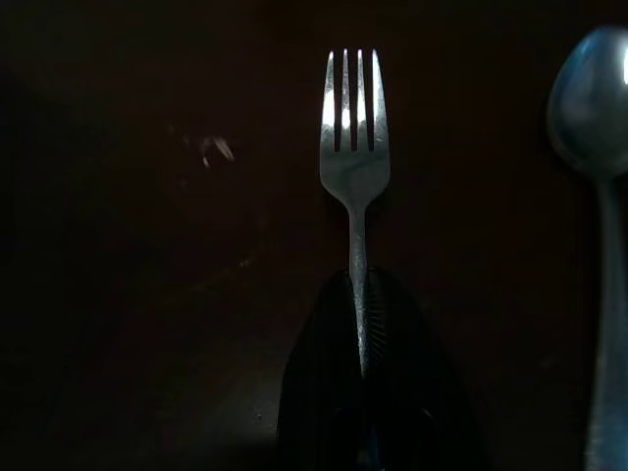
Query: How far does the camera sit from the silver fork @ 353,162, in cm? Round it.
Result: Roughly 12 cm.
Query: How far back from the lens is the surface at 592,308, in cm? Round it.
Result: It's 11 cm away.
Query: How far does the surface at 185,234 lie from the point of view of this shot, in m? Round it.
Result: Roughly 0.13 m from the viewpoint.
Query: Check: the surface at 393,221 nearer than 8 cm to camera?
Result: No
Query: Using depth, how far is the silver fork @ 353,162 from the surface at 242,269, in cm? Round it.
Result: Roughly 5 cm.
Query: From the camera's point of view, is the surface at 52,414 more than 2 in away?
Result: Yes
